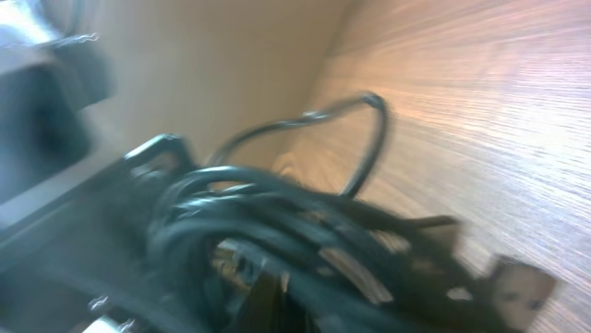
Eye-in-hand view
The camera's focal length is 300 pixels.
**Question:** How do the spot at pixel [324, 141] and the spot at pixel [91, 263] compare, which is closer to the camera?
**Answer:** The spot at pixel [91, 263].

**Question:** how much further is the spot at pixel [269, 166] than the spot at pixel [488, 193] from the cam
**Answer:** About 691mm.

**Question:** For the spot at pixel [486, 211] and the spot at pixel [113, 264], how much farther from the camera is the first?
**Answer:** About 149mm.

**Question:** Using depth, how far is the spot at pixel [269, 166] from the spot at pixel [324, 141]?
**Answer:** About 346mm.

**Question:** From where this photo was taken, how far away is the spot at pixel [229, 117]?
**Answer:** About 868mm.

